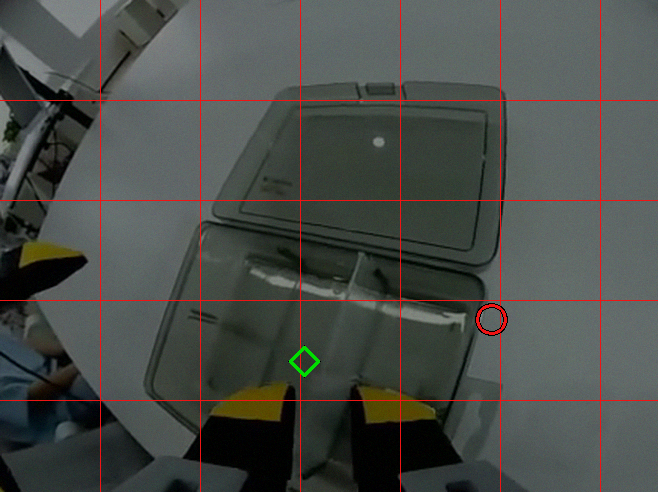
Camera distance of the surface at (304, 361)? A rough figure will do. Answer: 17 cm
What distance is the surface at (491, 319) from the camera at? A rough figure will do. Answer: 14 cm
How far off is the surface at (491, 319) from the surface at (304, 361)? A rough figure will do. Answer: 10 cm
